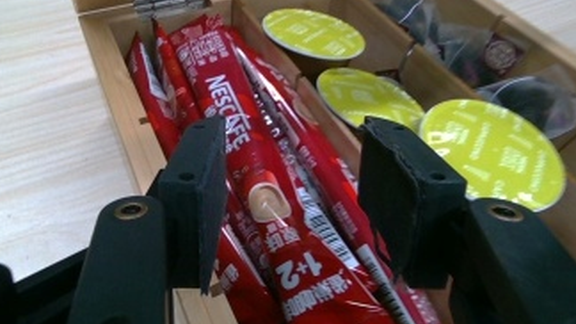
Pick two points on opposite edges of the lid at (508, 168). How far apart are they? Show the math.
True size ≈ 5.2 cm
Endpoints: (453, 100), (542, 209)
Apparent size = sqrt((542 - 453)^2 + (209 - 100)^2) = 141 px
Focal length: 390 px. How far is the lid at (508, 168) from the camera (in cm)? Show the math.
Depth = focal length * true size / apparent size = 390 * 5.2 / 141 = 14.4 cm
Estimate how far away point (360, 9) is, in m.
0.224
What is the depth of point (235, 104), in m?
0.151
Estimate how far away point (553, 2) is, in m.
0.397
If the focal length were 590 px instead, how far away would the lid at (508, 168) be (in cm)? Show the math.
Depth = focal length * true size / apparent size = 590 * 5.2 / 141 = 21.8 cm
